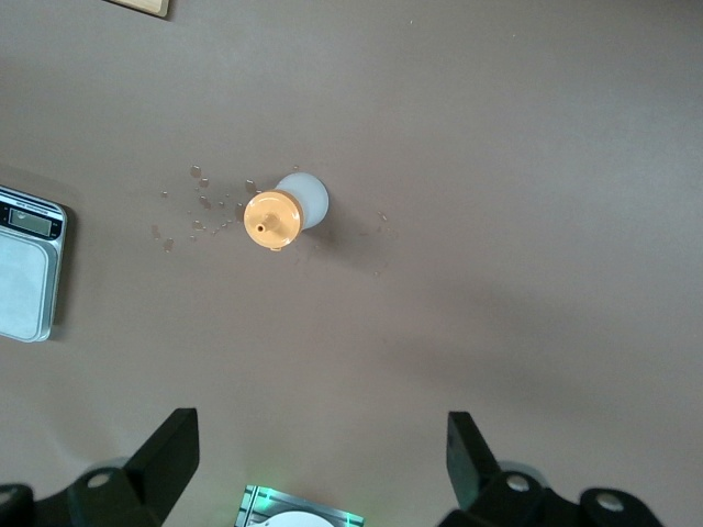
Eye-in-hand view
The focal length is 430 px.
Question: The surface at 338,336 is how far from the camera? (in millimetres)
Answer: It's 596 millimetres away.

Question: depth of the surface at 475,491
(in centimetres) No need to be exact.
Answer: I'd estimate 12 centimetres.

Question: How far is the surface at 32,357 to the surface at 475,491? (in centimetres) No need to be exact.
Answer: It comes to 73 centimetres.

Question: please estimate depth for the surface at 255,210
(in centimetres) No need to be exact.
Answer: The depth is 39 centimetres.

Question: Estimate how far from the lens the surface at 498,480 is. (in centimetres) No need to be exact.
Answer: The camera is 11 centimetres from the surface at 498,480.

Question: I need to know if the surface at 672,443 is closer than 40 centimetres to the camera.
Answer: no

